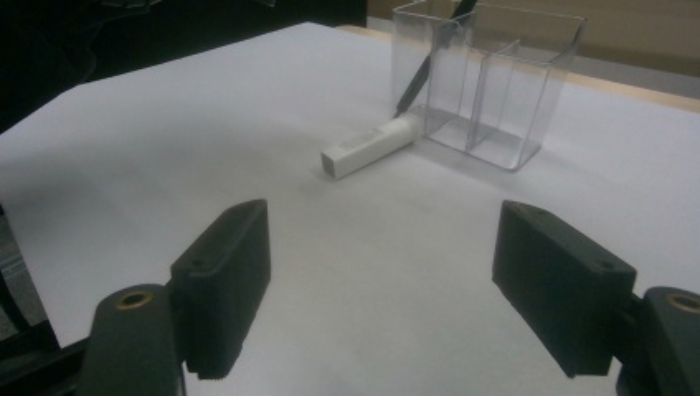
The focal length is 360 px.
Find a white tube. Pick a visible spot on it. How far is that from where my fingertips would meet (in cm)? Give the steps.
Where the fingertips would meet: pixel (377, 219), depth: about 11.2 cm
White tube: pixel (360, 150), depth: about 27.8 cm
Forward = object depth - fingertip depth = 27.8 - 11.2 = 16.6 cm
Right of the fingertips: about 0.0 cm
Down from the fingertips: about -4.3 cm
Distance = sqrt(forward^2 + right^2 + down^2) = sqrt(16.6^2 + 0.0^2 + (-4.3)^2) = 17.1 cm
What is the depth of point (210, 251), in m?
0.072
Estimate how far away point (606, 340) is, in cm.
6.9
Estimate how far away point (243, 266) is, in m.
0.079
